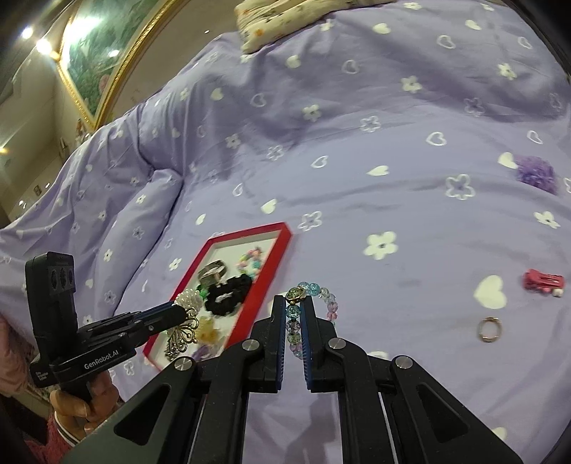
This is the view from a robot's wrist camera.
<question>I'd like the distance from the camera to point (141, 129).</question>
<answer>Around 696 mm.</answer>
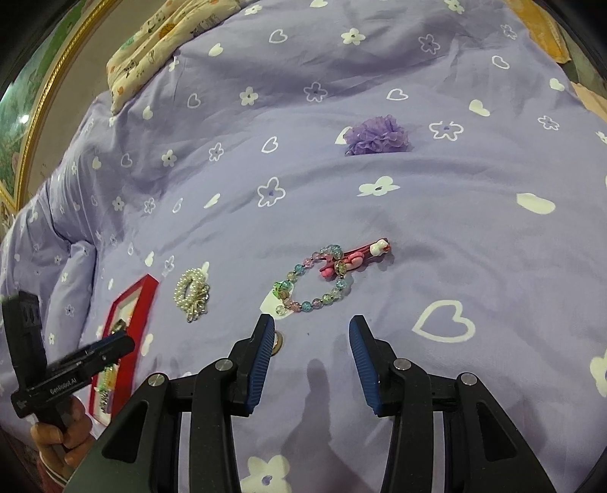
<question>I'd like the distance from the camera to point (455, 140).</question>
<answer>Around 200 mm.</answer>
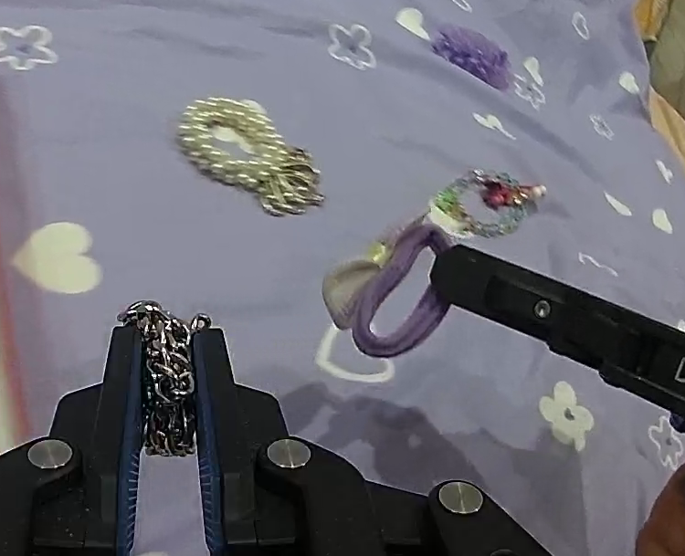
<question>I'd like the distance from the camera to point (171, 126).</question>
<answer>Around 292 mm.</answer>
